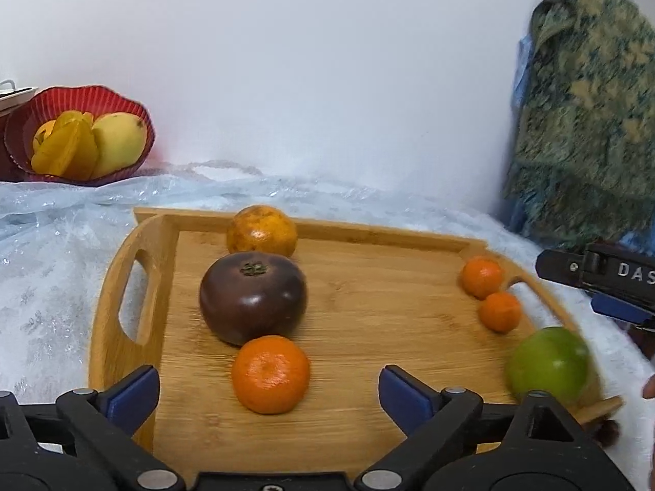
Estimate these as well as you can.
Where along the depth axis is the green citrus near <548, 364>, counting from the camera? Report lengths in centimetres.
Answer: The green citrus near <548, 364> sits about 19.2 centimetres away.
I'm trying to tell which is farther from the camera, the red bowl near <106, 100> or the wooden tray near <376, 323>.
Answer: My answer is the red bowl.
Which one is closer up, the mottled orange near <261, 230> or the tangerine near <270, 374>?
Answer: the tangerine
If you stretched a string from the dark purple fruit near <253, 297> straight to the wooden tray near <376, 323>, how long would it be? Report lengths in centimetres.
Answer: Somewhere around 11.0 centimetres.
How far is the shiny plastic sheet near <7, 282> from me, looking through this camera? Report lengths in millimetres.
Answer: 263 millimetres from the camera.
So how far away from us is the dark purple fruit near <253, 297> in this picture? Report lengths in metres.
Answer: The dark purple fruit near <253, 297> sits about 0.215 metres away.
